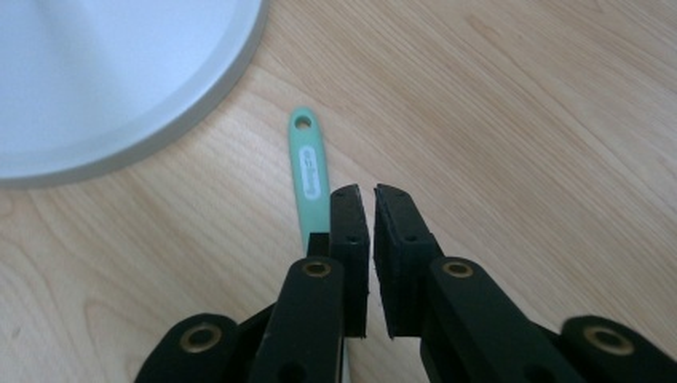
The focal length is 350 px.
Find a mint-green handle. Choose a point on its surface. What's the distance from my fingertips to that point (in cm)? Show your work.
Where the fingertips would meet: pixel (365, 211), depth ≈ 11.2 cm
Mint-green handle: pixel (307, 147), depth ≈ 15.5 cm
Forward = object depth − fingertip depth = 15.5 − 11.2 = 4.3 cm
Right of the fingertips ≈ -2.2 cm
Down from the fingertips ≈ -2.6 cm
Distance = √(forward² + right² + down²) = √(4.3² + (-2.2)² + (-2.6)²) = 5.5 cm
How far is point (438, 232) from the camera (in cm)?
15.1
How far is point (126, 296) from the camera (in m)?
0.138
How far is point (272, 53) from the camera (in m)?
0.176
